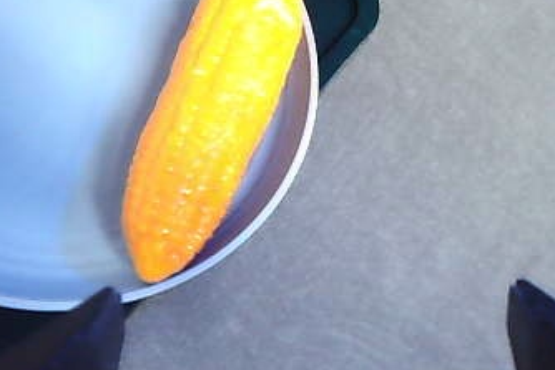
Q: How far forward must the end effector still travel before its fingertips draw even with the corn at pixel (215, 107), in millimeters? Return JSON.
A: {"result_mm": 169}
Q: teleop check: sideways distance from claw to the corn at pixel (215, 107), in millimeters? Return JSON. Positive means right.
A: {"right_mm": -41}
